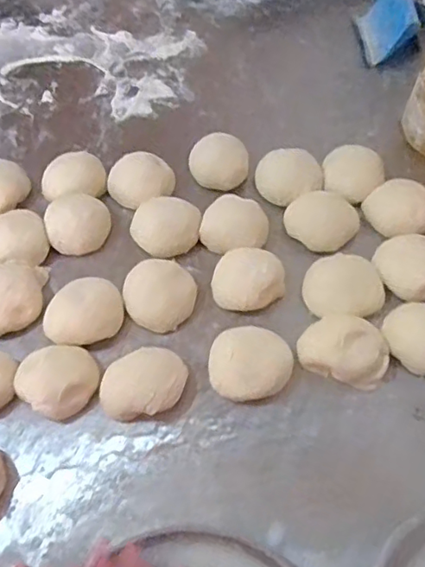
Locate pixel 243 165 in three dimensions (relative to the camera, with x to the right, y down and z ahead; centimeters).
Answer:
(3.5, -13.7, 65.5)

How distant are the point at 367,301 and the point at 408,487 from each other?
174 millimetres

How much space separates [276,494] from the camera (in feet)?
1.59

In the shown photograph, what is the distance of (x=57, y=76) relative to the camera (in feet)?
2.50

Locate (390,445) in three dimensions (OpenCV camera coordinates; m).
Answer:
(0.161, 0.146, 0.510)

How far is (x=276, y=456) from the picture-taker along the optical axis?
1.639ft

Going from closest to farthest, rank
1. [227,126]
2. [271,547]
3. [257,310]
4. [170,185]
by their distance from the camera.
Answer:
1. [271,547]
2. [257,310]
3. [170,185]
4. [227,126]

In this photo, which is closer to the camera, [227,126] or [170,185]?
[170,185]

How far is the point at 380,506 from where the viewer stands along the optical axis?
1.596 feet

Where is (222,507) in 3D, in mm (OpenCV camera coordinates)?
(8, 192, 479)

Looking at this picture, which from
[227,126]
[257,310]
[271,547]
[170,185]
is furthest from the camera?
[227,126]

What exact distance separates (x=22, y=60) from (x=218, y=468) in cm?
62.2

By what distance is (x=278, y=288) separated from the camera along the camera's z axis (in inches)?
22.39

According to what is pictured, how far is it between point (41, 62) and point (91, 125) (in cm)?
14.9

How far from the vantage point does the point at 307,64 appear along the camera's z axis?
0.75m

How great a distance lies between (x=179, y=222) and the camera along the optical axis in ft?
1.99

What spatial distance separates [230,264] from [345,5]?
1.715 ft

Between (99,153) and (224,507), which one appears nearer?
(224,507)

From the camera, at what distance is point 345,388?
531 millimetres

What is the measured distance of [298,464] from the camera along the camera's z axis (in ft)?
1.63

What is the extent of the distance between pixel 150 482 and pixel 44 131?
465mm

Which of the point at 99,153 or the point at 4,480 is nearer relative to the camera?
the point at 4,480

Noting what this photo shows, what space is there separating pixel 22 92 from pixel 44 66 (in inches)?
2.25
